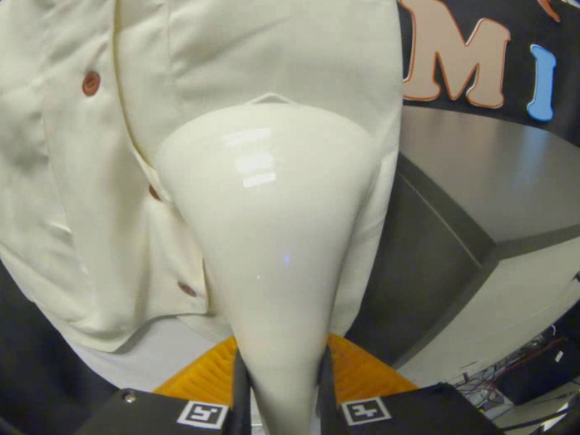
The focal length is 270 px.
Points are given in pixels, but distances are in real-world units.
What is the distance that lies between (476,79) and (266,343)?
664 mm

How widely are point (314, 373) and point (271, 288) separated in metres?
0.05

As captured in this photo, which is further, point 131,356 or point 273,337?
point 131,356

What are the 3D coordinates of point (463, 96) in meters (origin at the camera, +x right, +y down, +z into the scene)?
(0.379, -0.306, 0.436)

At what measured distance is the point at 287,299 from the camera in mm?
102

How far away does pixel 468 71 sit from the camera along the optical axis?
39.2cm

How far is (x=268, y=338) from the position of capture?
0.10 meters

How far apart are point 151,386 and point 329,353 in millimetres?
247

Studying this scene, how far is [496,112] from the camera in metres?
0.46

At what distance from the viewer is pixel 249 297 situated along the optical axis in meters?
0.10

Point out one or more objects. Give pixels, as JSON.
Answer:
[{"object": "hanging cream shirt", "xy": [101, 120]}, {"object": "garment steamer", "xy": [270, 228]}, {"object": "grey cabinet", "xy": [532, 244]}]

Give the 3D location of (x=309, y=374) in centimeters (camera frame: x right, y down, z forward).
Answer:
(0.8, 8.0, 9.9)

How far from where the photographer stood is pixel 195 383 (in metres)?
0.08

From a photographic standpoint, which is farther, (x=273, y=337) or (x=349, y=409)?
(x=273, y=337)

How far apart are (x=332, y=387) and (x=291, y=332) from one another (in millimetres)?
32

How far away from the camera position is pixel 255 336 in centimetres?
10.2

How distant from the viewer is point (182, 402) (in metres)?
0.06
